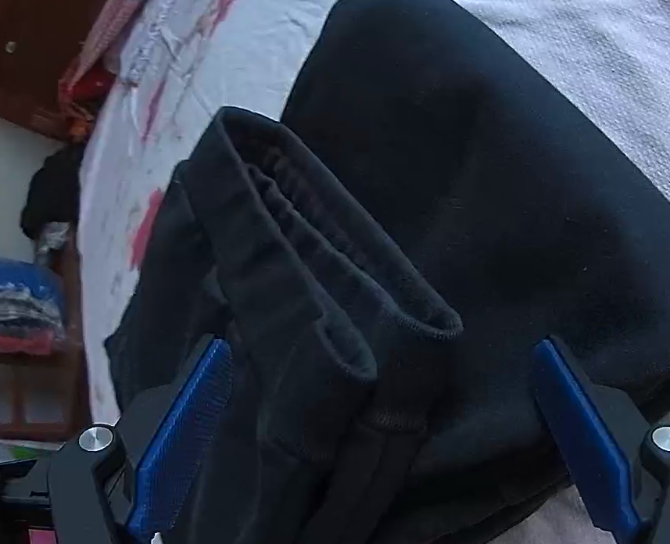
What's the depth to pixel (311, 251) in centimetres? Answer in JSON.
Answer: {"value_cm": 17.1}
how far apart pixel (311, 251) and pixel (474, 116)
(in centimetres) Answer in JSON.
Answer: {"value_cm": 7.2}
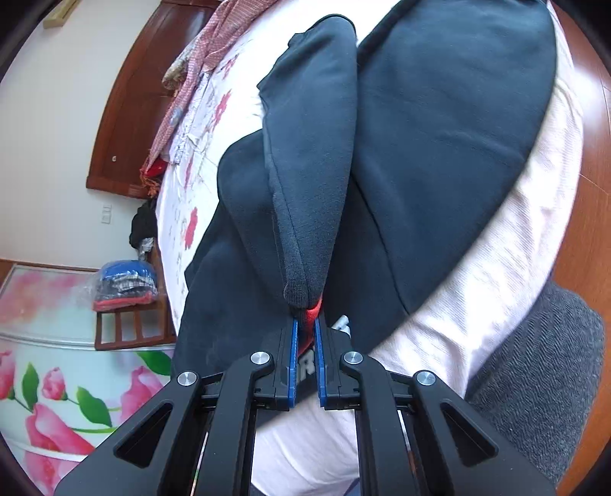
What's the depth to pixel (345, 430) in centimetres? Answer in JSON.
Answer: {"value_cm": 15.8}
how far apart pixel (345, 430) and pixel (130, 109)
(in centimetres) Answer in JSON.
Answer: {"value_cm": 208.8}
